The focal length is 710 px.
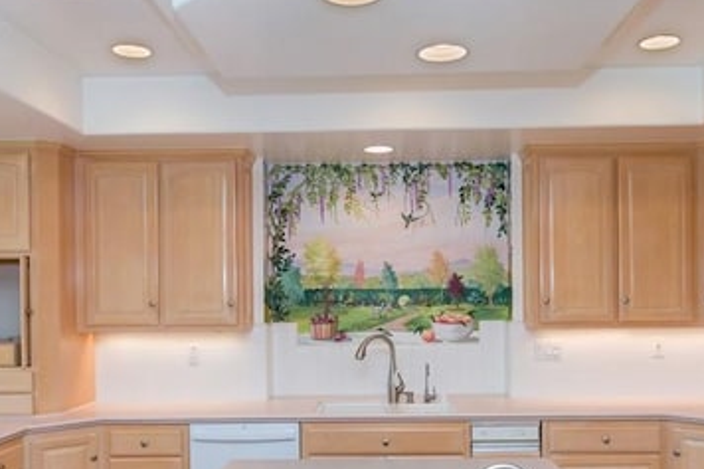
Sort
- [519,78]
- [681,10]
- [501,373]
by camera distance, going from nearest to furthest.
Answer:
[681,10] → [519,78] → [501,373]

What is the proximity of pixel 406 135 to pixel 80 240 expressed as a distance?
1.91m

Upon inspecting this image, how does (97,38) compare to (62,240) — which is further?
(62,240)

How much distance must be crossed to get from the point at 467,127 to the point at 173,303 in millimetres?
1885

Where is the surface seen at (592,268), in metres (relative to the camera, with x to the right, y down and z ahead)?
(1.34, 0.19, 3.88)

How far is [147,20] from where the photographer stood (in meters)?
3.04

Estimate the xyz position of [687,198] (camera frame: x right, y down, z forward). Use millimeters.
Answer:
(1850, -192, 3854)

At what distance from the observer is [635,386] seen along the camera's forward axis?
4075 millimetres

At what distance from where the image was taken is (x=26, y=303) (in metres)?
3.78

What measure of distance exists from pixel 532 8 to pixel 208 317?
2439 millimetres

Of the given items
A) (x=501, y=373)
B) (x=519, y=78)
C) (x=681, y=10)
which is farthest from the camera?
(x=501, y=373)

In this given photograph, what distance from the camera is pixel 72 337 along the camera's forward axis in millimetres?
3960

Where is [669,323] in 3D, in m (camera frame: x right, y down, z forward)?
(1.77, 0.50, 3.82)

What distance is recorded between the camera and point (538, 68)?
2.98 meters

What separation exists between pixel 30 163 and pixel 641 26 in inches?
120

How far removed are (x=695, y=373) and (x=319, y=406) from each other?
2.23 metres

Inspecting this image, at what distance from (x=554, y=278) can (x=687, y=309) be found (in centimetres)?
74

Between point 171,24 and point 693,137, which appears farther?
point 693,137

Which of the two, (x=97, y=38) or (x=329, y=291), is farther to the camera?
(x=329, y=291)

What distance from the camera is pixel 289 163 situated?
4.36 metres

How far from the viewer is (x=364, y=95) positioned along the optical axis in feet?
12.0

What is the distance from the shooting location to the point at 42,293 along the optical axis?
378 centimetres

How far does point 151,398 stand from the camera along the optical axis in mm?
4218
